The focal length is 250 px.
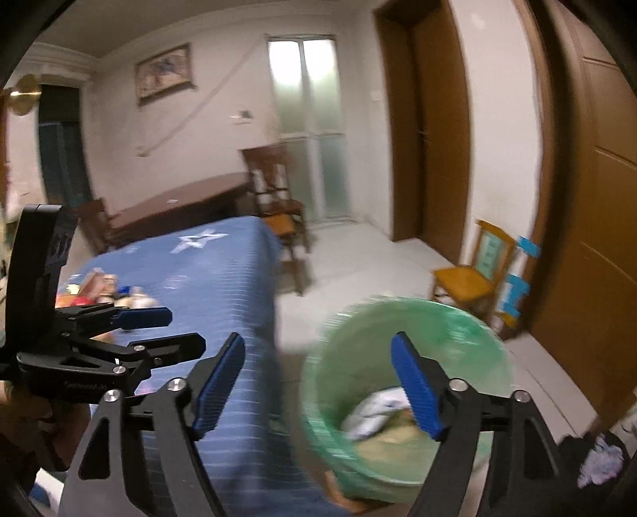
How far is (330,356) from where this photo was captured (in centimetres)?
27.6

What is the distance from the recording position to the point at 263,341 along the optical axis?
287mm

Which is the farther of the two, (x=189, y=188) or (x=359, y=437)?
(x=189, y=188)

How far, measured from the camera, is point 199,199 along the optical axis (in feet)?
3.58

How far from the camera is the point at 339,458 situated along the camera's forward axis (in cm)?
15.8

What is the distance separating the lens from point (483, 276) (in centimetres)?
105.0

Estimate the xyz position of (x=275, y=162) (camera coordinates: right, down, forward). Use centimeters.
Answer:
(-38.5, -100.0, 205.8)

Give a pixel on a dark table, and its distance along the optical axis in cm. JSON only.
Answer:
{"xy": [179, 207], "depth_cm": 104.6}

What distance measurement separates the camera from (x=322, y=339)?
289mm

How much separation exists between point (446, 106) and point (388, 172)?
2.580 ft

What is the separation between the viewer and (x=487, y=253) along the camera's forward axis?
1.01 metres

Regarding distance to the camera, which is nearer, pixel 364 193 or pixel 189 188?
pixel 189 188

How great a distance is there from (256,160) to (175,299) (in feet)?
6.51

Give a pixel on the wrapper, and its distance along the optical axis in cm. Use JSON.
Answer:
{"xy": [378, 410], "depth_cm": 26.5}

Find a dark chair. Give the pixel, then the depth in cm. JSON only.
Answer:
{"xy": [279, 199], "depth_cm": 226.6}

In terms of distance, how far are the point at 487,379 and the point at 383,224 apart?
7.026 ft

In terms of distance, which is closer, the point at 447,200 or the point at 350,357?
the point at 350,357

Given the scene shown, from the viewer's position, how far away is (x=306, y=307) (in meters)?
1.50

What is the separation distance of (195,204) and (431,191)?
5.764 ft

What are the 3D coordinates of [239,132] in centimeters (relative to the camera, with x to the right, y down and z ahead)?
(-71.5, -127.5, 189.6)
